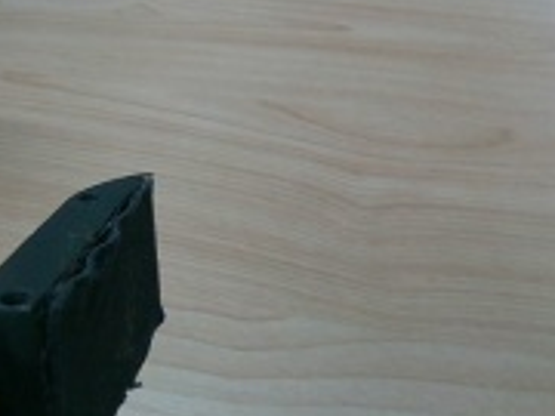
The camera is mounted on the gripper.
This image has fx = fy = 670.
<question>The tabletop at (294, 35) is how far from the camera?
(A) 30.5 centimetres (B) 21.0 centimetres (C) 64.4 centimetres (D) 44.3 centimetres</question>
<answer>(A) 30.5 centimetres</answer>
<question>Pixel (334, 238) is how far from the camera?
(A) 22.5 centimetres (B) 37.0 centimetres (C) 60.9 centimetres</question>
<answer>(A) 22.5 centimetres</answer>
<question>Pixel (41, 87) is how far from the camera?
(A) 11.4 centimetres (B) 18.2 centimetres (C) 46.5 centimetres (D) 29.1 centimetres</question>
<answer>(D) 29.1 centimetres</answer>
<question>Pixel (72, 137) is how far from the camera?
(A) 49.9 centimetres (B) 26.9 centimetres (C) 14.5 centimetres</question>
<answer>(B) 26.9 centimetres</answer>
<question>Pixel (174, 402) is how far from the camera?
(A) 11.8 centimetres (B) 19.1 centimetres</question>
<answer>(B) 19.1 centimetres</answer>
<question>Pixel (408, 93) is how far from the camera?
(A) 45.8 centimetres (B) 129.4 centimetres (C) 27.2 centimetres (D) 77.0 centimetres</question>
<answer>(C) 27.2 centimetres</answer>
